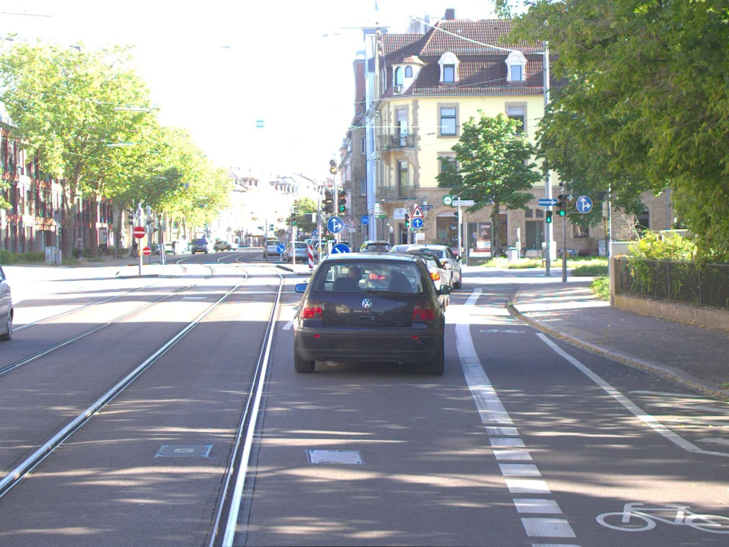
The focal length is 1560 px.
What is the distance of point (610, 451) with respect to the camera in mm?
11548

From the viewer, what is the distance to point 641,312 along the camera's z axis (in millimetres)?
30985

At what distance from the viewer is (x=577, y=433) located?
1253 cm

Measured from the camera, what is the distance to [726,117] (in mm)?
23538

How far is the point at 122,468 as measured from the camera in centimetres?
1050

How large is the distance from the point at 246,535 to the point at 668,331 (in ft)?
57.7

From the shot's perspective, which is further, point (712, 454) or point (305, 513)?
point (712, 454)

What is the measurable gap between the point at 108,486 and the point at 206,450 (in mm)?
1641

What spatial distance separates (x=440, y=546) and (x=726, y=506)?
2.20 meters

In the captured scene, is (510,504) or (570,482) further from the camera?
(570,482)

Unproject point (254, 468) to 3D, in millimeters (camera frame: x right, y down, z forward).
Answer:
(-747, 1315, 10616)

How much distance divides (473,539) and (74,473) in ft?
11.0

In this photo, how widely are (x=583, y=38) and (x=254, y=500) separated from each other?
13.0 metres

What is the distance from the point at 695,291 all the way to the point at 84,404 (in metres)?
15.8

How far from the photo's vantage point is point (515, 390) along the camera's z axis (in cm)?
1614

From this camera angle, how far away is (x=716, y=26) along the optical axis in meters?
15.1

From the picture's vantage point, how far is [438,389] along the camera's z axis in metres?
16.3

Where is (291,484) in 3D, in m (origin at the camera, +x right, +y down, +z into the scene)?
(-0.46, 1.32, 9.84)

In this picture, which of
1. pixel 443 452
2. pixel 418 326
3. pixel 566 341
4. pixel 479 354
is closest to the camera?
pixel 443 452

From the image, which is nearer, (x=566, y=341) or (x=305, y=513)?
(x=305, y=513)

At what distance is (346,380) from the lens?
1699cm

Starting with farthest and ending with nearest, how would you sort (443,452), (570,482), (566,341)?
(566,341) > (443,452) > (570,482)

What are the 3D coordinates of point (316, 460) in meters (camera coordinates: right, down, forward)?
(-0.33, 1.29, 10.89)
